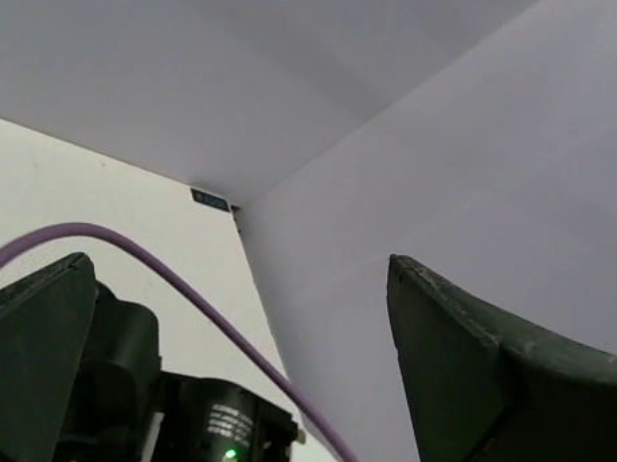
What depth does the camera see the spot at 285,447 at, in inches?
11in
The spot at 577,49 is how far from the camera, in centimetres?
86cm
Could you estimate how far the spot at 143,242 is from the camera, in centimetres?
82cm
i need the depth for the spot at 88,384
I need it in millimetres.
219mm
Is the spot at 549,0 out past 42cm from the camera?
yes
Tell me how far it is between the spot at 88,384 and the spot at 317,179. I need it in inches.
34in
